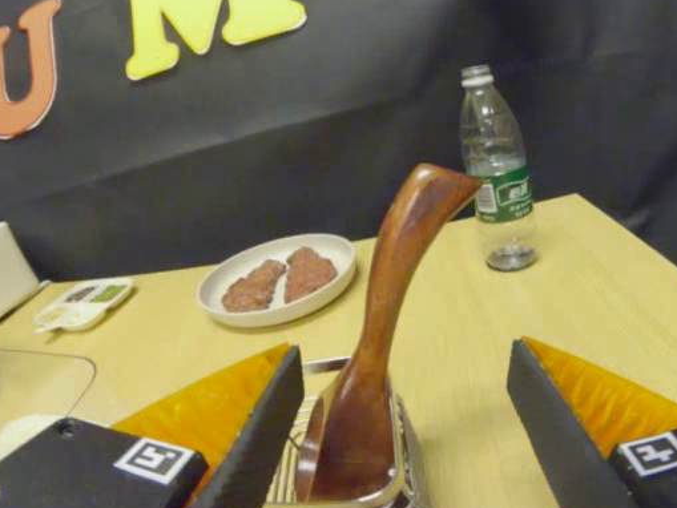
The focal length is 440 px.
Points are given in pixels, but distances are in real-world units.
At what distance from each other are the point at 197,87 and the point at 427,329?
610mm

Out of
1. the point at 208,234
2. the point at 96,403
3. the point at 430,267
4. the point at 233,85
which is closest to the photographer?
the point at 96,403

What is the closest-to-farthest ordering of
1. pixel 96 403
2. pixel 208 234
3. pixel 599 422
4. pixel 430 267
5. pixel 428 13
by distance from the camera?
pixel 599 422 → pixel 96 403 → pixel 430 267 → pixel 428 13 → pixel 208 234

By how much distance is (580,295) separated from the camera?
0.348m

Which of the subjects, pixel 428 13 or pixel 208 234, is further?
pixel 208 234

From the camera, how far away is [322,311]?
0.461 meters

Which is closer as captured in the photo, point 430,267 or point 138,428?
point 138,428

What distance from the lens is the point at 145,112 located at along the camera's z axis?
0.706m

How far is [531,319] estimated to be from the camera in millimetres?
345

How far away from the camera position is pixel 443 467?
0.750 ft

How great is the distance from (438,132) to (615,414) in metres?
0.662

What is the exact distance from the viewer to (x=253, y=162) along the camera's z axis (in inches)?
28.76

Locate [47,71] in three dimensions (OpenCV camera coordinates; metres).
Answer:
(-0.641, -0.389, 0.671)

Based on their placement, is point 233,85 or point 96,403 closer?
point 96,403

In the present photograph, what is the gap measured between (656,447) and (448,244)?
1.595 ft

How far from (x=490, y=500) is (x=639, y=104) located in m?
0.753

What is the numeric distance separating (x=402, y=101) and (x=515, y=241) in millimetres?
377

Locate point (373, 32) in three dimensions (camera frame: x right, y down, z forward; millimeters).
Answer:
(49, -411, 617)

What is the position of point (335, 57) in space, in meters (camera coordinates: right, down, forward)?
(-0.012, -0.367, 0.645)

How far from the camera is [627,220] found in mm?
691

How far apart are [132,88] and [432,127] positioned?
56.9 cm

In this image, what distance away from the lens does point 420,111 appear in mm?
668

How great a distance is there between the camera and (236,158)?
0.729m
